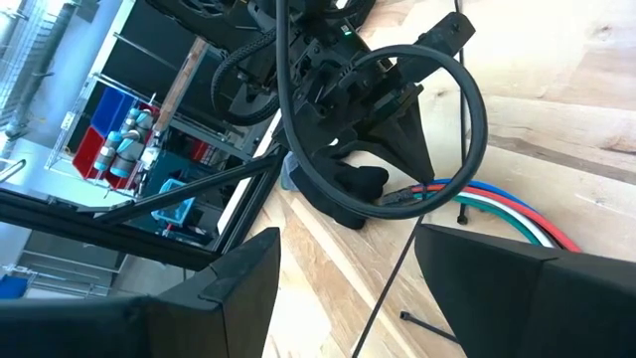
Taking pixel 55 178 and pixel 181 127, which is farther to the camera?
pixel 55 178

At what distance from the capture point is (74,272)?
3.808 meters

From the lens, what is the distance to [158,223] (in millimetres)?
2327

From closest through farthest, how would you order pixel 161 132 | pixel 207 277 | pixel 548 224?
1. pixel 207 277
2. pixel 548 224
3. pixel 161 132

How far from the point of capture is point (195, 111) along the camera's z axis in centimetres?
267.8

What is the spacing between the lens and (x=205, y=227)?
251.7 cm

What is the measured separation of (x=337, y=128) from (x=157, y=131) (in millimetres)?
2361

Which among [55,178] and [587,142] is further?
[55,178]

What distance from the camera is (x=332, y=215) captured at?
39.5 centimetres

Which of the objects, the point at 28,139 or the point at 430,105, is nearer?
the point at 430,105

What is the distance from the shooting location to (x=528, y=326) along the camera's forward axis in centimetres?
6.5

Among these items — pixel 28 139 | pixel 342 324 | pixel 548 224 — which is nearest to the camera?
pixel 548 224

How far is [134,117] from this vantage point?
8.877ft

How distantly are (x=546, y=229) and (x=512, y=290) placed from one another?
0.167 m

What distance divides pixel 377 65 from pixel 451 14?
56 millimetres

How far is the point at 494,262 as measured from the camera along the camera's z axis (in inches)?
2.86

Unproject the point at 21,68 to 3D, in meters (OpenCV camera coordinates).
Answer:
(-2.858, -1.090, 3.083)

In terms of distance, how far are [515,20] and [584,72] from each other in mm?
100

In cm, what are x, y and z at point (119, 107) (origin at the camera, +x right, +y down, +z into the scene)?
(-185.7, -68.7, 299.5)

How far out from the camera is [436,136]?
31.7 cm

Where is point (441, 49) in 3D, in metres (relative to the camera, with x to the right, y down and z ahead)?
(0.076, -0.082, 0.199)

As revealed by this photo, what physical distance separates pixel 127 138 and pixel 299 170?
2155 mm

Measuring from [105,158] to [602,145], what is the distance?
7.928 ft
